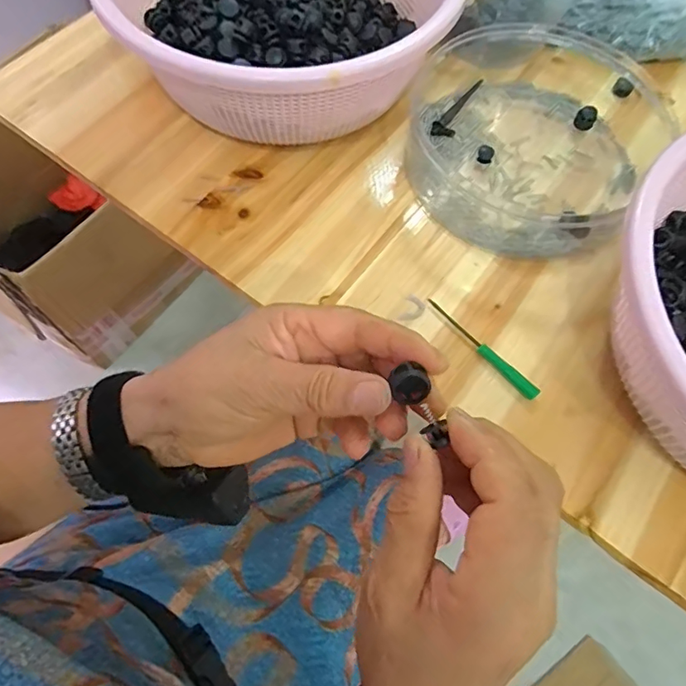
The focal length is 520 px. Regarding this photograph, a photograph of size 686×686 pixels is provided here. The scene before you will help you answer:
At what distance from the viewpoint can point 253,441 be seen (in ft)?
0.84

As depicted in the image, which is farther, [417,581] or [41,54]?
[41,54]

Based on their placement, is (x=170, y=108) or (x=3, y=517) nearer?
(x=3, y=517)

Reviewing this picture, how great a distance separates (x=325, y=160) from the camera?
17.10 inches

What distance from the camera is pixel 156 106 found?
45.6cm

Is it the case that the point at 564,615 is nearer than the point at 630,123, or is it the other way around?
the point at 630,123

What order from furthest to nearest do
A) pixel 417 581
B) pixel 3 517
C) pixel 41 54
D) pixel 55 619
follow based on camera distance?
pixel 41 54, pixel 55 619, pixel 3 517, pixel 417 581

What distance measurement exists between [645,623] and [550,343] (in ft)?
2.77

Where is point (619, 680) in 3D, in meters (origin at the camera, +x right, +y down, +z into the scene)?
(0.497, 0.608, 0.930)

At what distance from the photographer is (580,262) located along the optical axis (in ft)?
1.30

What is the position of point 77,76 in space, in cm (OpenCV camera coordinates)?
(-24.1, -24.2, 46.9)

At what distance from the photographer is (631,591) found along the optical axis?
0.94 m

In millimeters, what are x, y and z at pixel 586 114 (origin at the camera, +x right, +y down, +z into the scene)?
(208, -195, 441)

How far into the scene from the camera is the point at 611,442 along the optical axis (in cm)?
33.9

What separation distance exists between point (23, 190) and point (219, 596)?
1.11 metres

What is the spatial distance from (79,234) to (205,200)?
534 millimetres

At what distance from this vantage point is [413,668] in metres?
0.18

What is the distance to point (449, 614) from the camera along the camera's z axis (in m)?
0.17

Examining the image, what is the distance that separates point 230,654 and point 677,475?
34.1 cm

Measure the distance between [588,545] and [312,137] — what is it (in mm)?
975

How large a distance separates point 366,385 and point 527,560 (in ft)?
0.29

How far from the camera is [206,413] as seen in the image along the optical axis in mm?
232

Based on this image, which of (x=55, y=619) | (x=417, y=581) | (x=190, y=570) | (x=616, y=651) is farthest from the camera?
(x=616, y=651)
